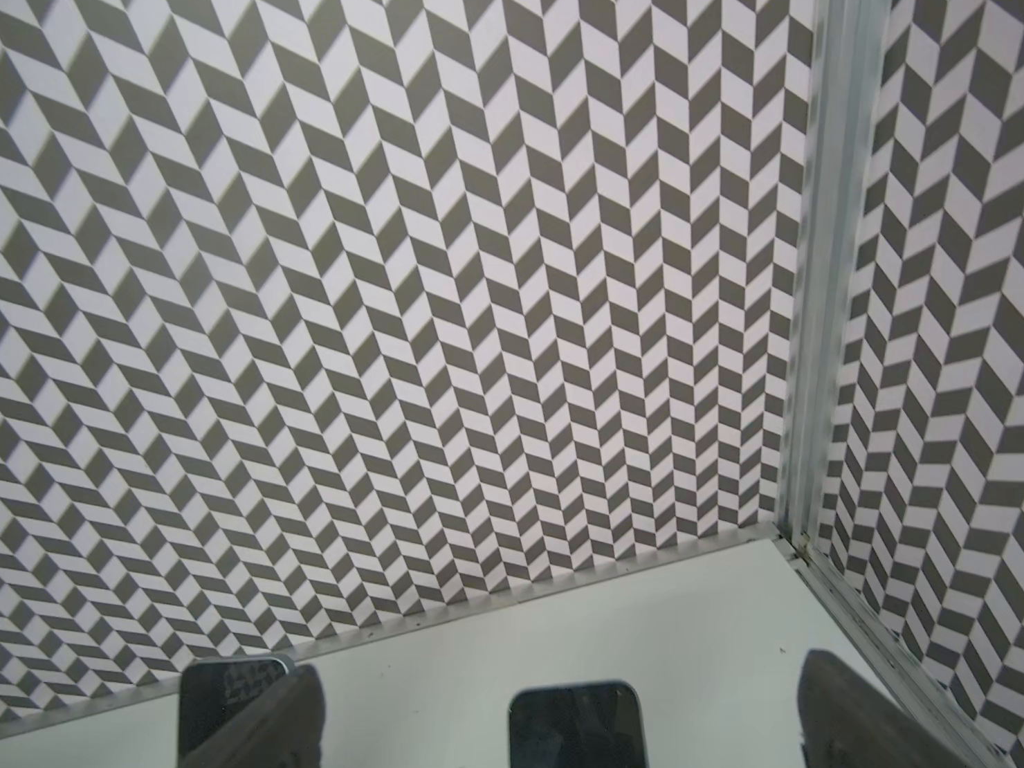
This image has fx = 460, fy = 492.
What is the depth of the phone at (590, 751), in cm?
23.2
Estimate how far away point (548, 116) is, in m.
0.337
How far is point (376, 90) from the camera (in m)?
0.316
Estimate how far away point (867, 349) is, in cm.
40.4
